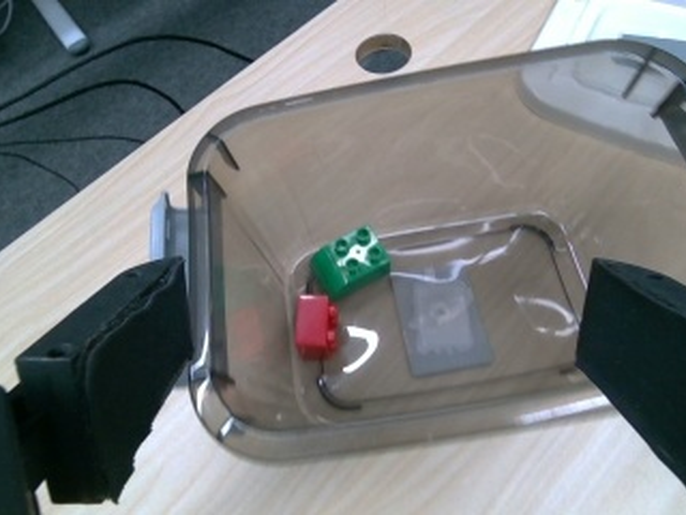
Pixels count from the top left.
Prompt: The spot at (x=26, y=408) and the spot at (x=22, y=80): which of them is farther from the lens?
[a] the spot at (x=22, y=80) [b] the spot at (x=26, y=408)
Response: [a]

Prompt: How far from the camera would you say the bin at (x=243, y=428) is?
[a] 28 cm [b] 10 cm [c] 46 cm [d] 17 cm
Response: [d]

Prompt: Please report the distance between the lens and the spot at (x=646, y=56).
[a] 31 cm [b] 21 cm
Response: [b]

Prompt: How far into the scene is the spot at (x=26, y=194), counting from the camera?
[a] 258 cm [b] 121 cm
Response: [b]

